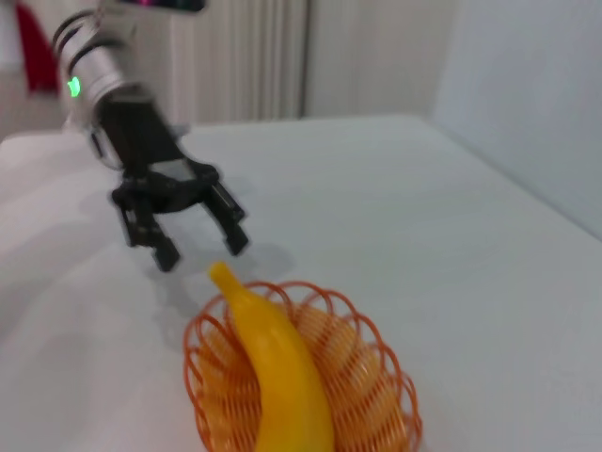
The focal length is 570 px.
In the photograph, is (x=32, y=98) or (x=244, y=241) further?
(x=32, y=98)

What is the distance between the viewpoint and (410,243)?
1.818 ft

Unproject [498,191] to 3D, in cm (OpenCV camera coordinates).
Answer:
(22.3, -4.2, 66.9)

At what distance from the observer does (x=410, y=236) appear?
0.565m

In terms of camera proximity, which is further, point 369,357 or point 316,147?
point 316,147

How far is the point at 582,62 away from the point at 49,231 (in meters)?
0.553

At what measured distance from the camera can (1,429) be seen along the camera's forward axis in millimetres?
337

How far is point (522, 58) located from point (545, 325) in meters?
0.353

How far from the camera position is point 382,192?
0.652m

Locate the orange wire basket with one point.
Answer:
(377,368)

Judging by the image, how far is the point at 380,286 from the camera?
1.596 feet

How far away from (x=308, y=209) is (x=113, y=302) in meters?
0.232

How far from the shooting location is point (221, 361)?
1.241 ft

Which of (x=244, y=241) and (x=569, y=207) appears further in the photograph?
(x=569, y=207)

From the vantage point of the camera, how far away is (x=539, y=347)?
426mm

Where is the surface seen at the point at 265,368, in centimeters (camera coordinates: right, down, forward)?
(-2.4, 8.2, 33.0)

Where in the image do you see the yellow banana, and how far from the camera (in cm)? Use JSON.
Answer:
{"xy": [283, 368], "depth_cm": 32.5}

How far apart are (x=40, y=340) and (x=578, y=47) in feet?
1.856

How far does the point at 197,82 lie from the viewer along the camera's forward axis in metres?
1.679
